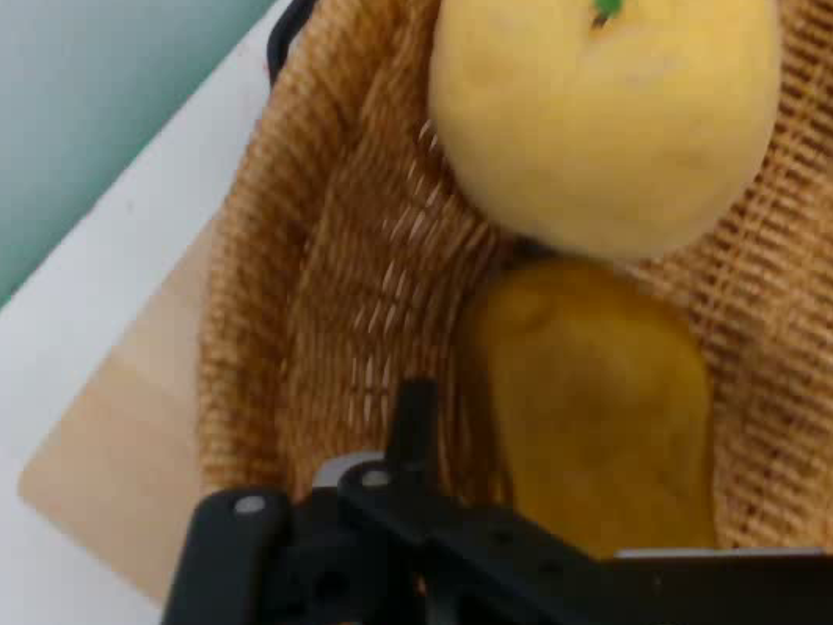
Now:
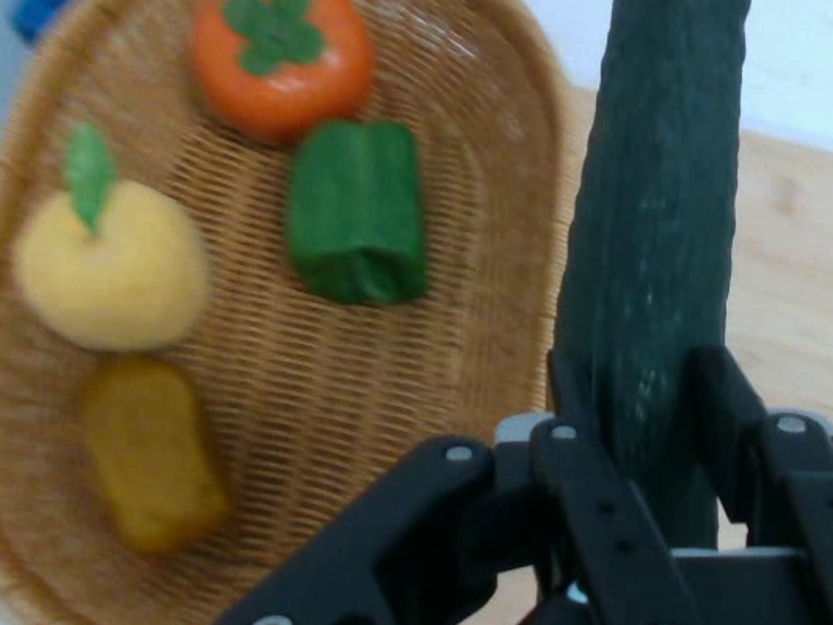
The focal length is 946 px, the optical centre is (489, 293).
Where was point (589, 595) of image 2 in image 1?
on the gripper
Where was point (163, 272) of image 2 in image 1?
[732, 126]
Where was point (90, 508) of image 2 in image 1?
hidden
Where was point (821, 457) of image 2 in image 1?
on the gripper
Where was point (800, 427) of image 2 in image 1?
out of view
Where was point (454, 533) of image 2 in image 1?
moved
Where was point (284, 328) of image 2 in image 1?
[827, 271]
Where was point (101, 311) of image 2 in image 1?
[587, 177]
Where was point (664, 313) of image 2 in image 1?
out of view
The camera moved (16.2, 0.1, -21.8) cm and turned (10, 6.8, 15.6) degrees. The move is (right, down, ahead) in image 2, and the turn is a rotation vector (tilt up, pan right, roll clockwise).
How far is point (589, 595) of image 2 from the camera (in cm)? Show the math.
Match in image 1: it moves with the camera, so can't triangulate
Estimated depth ≈ 10.5 cm
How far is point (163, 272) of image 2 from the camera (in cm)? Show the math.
Match in image 1: (732, 126)
Lens distortion: small
Without the rotation = (732, 126) rotated by (-10, -6.8, -15.6) degrees = (583, 251)
Parallax in x = 583 - 163 = 420 px
Pixels from centre = 583 - 489 = 94 px
Depth = (focal length * move right - pixels from centre * move ahead) / parallax = (946 * 16.2 - 94 * (-21.8)) / 420 = (15325.2 - (-2049.2)) / 420 = 17374.4 / 420 = 41.4 cm
